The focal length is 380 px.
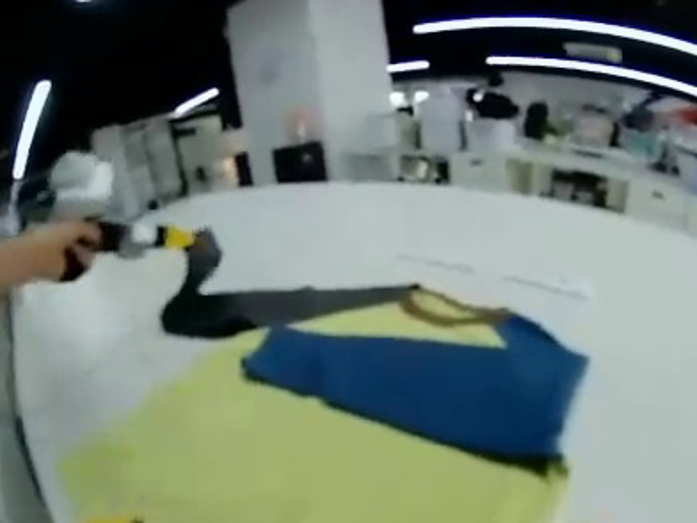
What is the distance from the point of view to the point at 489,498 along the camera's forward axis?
0.187 metres

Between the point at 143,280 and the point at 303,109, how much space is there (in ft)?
8.046

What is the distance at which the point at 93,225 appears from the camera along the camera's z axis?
1.086 ft

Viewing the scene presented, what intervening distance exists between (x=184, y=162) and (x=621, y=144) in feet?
22.887

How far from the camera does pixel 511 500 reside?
183 millimetres

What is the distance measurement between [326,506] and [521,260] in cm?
48.3

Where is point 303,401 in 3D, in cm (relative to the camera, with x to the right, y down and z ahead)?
(-3.9, 11.9, 30.2)

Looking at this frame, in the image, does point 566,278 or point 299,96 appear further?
point 299,96

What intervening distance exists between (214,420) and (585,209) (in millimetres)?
995

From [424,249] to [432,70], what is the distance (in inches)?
267.97

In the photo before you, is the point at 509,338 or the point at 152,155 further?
the point at 152,155

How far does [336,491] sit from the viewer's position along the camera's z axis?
0.210 metres

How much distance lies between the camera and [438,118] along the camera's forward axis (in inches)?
92.95

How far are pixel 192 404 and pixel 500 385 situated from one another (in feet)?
0.923

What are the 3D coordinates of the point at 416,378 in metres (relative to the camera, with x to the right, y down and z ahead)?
(0.060, 0.099, 0.308)

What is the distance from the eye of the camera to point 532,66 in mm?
5497

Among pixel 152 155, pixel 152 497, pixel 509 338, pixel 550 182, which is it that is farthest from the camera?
pixel 152 155

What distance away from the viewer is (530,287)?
463mm

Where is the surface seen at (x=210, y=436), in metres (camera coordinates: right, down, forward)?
(-0.116, 0.140, 0.270)

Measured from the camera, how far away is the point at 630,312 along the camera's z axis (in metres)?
0.379

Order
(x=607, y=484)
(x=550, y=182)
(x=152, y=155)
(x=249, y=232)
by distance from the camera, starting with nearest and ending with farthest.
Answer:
(x=607, y=484), (x=249, y=232), (x=550, y=182), (x=152, y=155)

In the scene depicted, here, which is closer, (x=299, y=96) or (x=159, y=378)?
(x=159, y=378)

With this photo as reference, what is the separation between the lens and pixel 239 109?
3.109 meters
